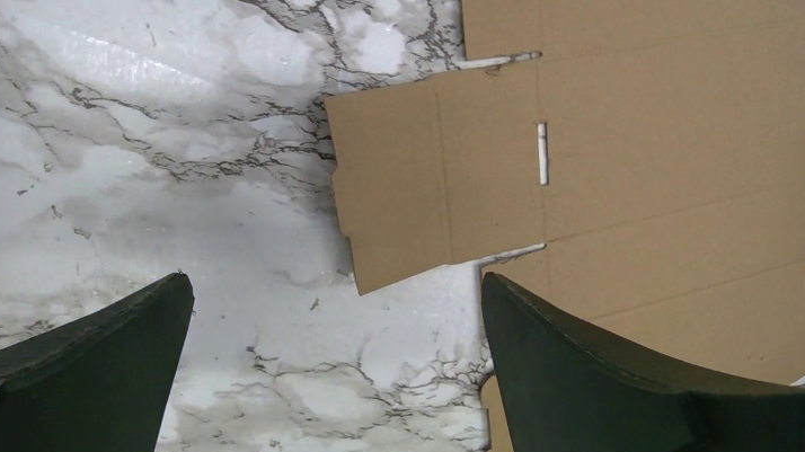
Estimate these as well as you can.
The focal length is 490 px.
1. Quick check: fingertips to the plain brown cardboard box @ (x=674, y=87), along the approach axis, how far (mm)? A rough figure will do.
127
2. Should the hand be moved left or right to match up with the plain brown cardboard box?
right
